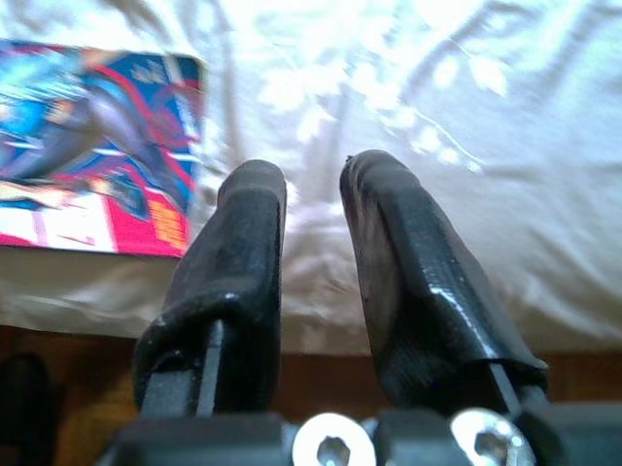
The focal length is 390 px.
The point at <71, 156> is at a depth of 0.29 m.
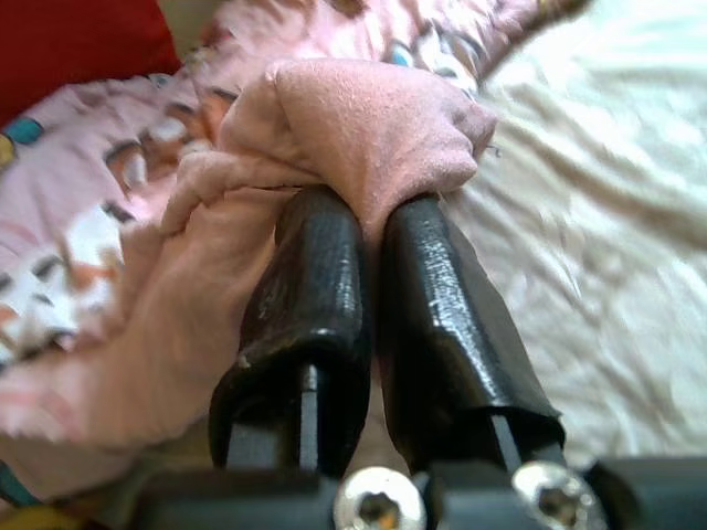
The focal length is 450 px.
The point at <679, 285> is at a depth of 0.29 m.
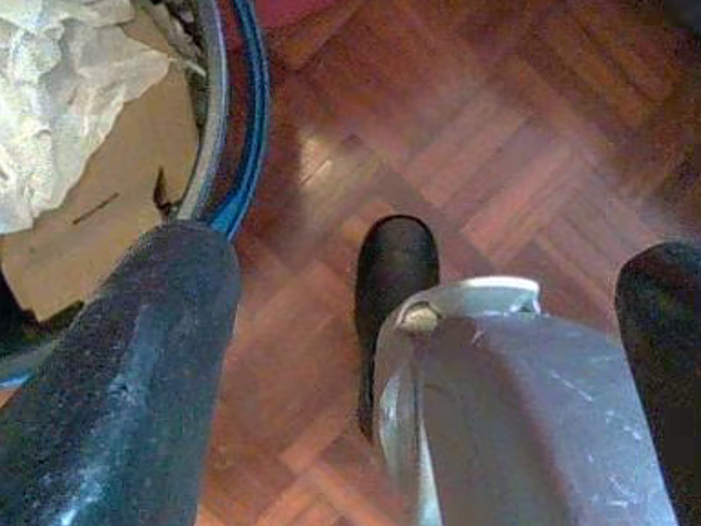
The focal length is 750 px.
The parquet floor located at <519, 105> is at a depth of 0.62 m.
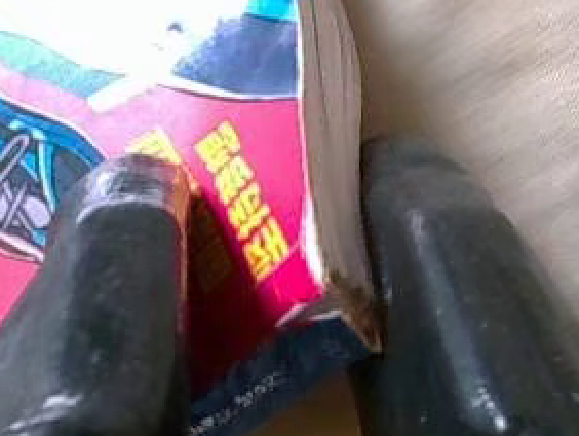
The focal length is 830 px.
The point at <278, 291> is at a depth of 0.08 m.
